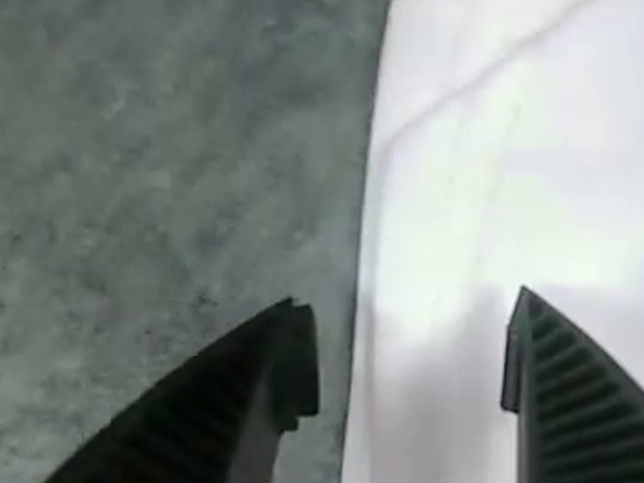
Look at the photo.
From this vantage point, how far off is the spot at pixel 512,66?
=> The distance from the camera to the spot at pixel 512,66 comes out to 12 cm.
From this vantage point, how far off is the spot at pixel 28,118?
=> The distance from the camera to the spot at pixel 28,118 comes out to 13 cm.
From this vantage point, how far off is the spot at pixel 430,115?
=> The distance from the camera to the spot at pixel 430,115 comes out to 12 cm.
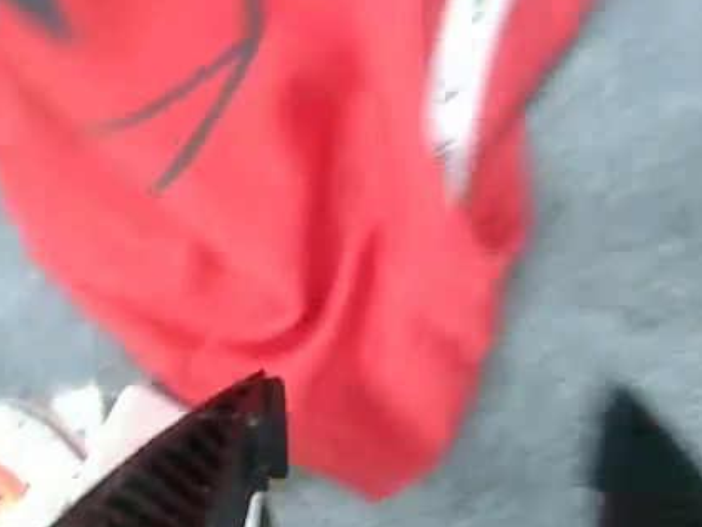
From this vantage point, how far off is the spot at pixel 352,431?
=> The distance from the camera to the spot at pixel 352,431 comes out to 21 cm.
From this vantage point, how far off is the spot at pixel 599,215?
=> The distance from the camera to the spot at pixel 599,215 comes out to 18 cm.
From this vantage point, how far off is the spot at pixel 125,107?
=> The distance from the camera to the spot at pixel 125,107 comes out to 18 cm.
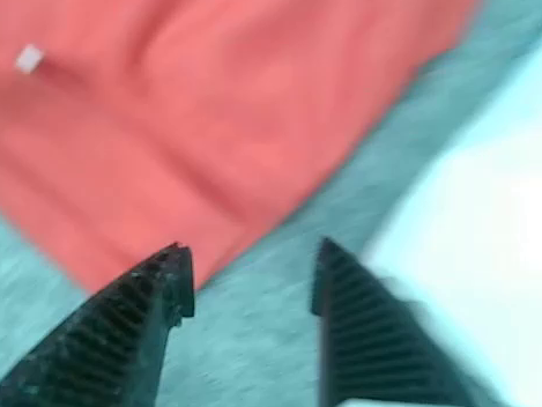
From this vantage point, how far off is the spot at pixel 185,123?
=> The distance from the camera to the spot at pixel 185,123 comes out to 19 cm.
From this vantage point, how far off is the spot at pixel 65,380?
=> The distance from the camera to the spot at pixel 65,380 comes out to 9 cm.
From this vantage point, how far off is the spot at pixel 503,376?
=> The distance from the camera to the spot at pixel 503,376 comes out to 20 cm.
